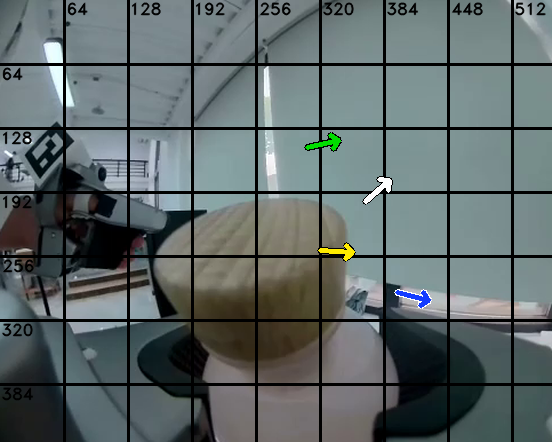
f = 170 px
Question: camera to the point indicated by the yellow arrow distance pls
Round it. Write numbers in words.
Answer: Thirty-three inches.

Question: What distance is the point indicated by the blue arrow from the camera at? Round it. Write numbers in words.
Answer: Twenty-six inches.

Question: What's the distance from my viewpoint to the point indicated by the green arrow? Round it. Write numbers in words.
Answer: Thirty-three inches.

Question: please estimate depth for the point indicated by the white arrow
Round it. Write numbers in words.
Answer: Twenty-six inches.

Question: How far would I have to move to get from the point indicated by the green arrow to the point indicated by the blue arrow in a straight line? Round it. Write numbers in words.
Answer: Forty inches.

